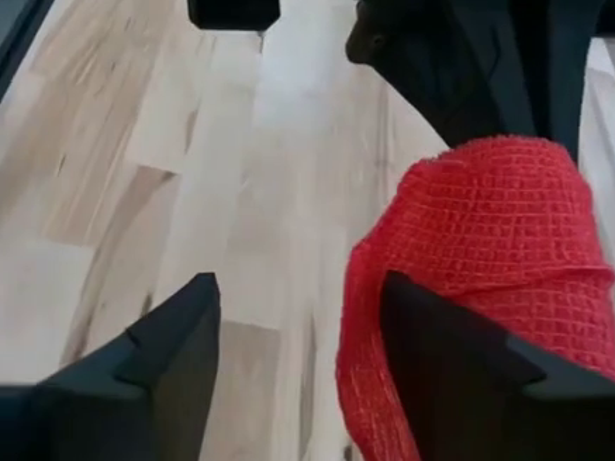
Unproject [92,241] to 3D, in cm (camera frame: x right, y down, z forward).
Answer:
(-14.3, 0.7, 29.1)

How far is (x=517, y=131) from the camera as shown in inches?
4.94

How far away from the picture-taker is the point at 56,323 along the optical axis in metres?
0.263

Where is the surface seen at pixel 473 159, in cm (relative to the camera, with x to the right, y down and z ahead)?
(3.9, -1.7, 11.4)

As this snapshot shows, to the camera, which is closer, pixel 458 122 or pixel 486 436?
pixel 486 436

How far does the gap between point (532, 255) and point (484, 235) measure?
0.40 inches

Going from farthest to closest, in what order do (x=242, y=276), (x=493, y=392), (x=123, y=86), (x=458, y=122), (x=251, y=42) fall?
1. (x=251, y=42)
2. (x=123, y=86)
3. (x=242, y=276)
4. (x=458, y=122)
5. (x=493, y=392)

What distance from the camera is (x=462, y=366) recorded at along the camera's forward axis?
0.243ft

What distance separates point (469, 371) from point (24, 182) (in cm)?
31.2

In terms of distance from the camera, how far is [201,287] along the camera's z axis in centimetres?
9.4

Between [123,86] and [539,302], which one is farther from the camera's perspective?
[123,86]

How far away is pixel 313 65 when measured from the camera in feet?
1.414

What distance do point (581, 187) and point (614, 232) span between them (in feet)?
1.348

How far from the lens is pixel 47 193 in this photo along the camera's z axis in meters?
0.293

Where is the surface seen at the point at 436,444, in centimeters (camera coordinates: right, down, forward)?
(2.2, 3.8, 8.4)

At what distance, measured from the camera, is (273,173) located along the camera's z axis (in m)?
0.362

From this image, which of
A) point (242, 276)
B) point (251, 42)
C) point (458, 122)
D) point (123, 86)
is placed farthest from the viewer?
point (251, 42)

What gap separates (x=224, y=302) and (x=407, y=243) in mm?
211

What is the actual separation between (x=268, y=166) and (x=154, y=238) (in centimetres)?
10.9

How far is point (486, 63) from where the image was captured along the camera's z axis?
0.126 meters

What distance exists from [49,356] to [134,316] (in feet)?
0.171

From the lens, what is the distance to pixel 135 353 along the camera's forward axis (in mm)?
65

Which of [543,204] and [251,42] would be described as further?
[251,42]
